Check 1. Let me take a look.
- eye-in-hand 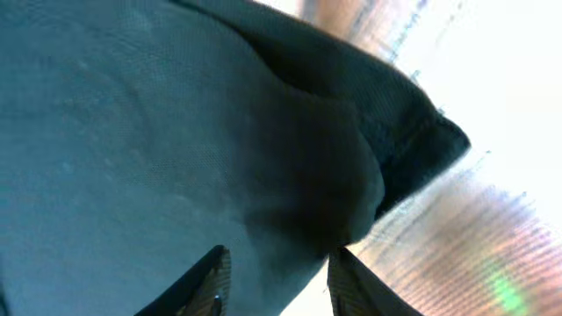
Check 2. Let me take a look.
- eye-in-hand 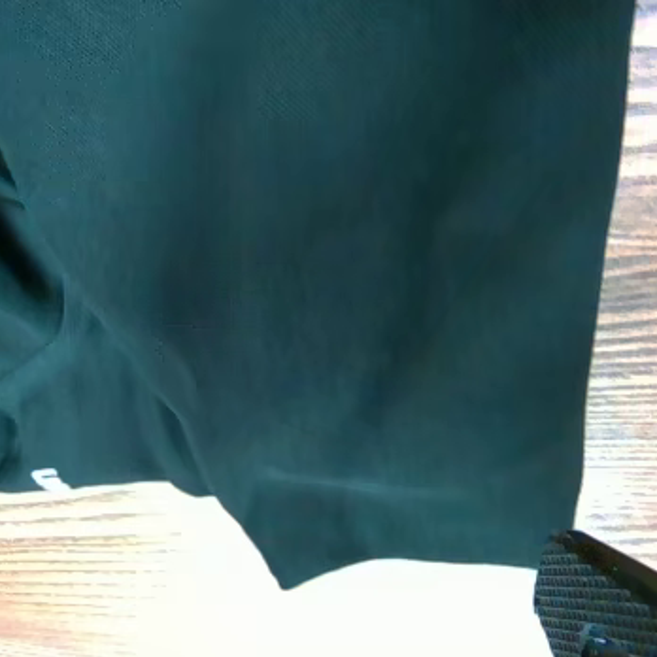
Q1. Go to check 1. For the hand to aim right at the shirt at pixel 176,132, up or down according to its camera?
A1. up

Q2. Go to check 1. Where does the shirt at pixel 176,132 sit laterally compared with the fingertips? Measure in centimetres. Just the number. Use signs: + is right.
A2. -3.4

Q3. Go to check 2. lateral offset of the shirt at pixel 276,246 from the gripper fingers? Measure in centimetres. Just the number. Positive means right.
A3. 0.6

